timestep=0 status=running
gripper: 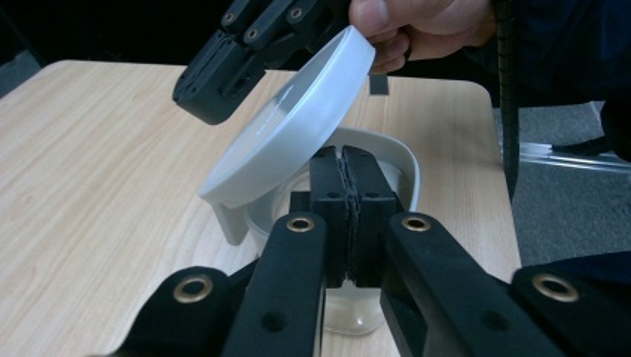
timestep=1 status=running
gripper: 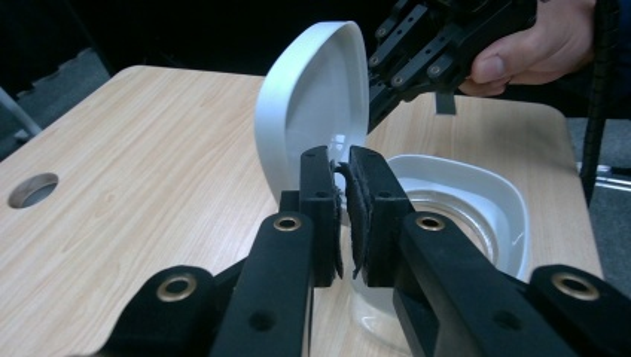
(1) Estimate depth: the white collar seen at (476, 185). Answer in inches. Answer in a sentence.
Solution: The depth is 11.3 inches.
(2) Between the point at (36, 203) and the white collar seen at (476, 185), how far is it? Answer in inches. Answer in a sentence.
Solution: I'd say 17.4 inches.
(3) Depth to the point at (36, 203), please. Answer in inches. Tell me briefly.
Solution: About 13.3 inches.
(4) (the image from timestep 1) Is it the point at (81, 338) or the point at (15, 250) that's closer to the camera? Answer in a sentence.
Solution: The closer one is the point at (81, 338).
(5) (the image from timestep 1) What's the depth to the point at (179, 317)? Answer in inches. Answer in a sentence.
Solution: Its depth is about 2.1 inches.
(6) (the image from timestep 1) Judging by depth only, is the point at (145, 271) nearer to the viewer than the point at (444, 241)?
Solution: no
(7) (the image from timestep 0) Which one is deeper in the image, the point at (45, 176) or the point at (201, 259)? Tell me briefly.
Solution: The point at (45, 176), I'd say.
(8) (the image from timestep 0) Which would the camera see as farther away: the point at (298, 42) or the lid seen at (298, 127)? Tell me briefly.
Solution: The point at (298, 42).
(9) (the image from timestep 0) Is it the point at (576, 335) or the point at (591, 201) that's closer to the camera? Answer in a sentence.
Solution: The point at (576, 335) is in front.
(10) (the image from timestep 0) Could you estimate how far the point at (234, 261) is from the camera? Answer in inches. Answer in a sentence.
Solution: I'd estimate 9.6 inches.
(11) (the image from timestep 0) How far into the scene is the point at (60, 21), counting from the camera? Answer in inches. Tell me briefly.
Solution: Estimated at 38.4 inches.
